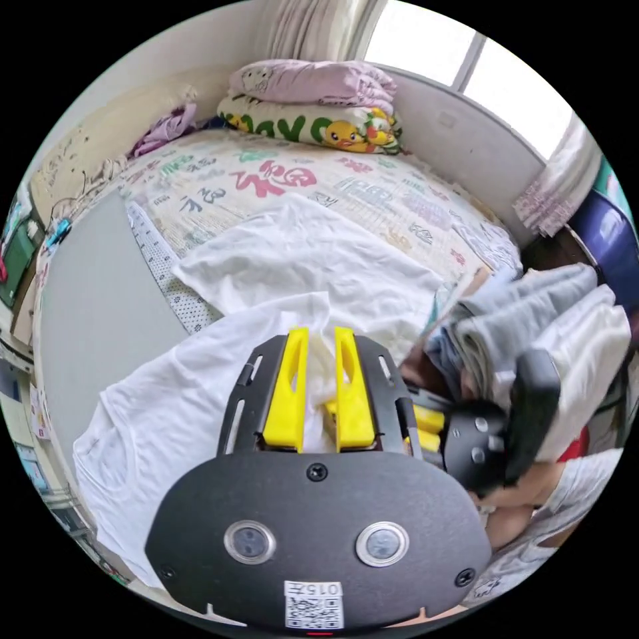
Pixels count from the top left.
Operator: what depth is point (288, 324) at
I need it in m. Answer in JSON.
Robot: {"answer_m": 0.227}
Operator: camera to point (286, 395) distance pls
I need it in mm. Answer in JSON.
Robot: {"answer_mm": 75}
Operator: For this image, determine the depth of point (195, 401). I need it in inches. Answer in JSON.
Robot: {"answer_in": 6.8}
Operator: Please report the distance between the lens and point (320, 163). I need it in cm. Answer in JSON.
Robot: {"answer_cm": 46.8}
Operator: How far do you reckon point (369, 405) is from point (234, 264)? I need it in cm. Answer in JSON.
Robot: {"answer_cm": 24.1}
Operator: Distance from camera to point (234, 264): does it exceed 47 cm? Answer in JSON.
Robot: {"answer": false}
